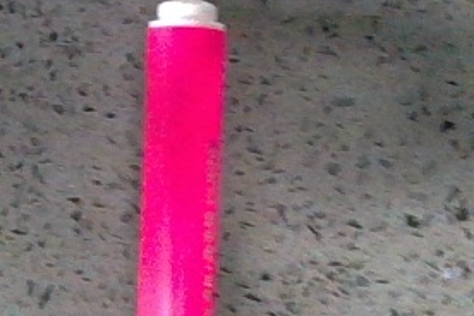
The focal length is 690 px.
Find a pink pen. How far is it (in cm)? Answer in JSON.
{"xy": [188, 42], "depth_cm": 13.1}
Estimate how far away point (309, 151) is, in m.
0.14
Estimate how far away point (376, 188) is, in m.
0.14
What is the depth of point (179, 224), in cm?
13.2
